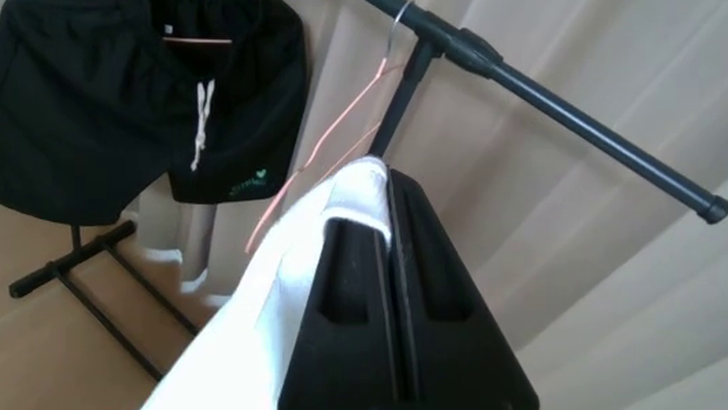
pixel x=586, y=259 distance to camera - 69.8 centimeters
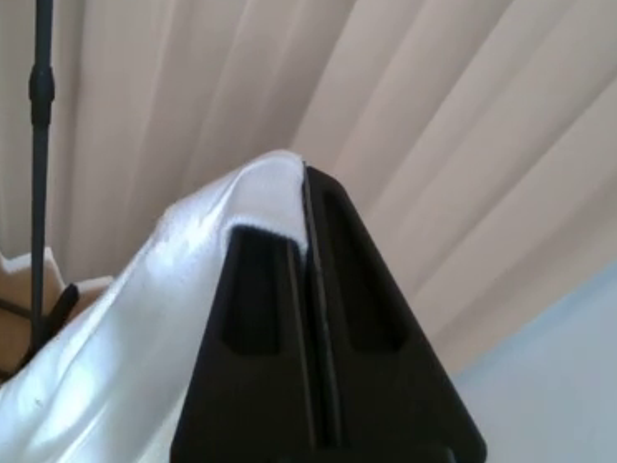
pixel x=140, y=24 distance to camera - 83.8 centimeters
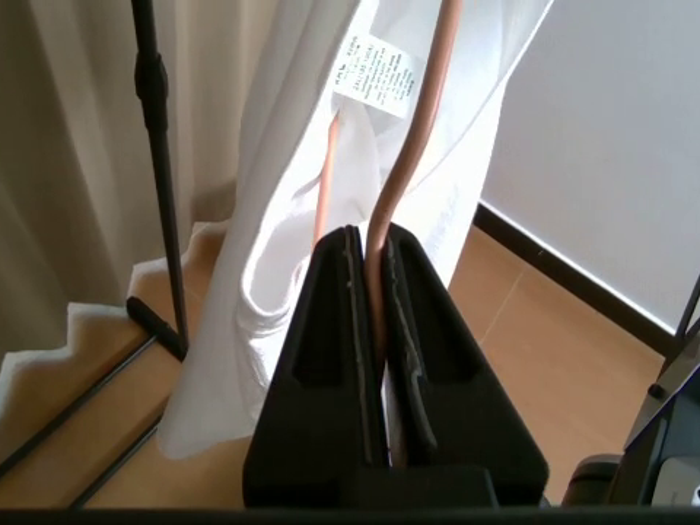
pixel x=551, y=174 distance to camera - 141.6 centimeters
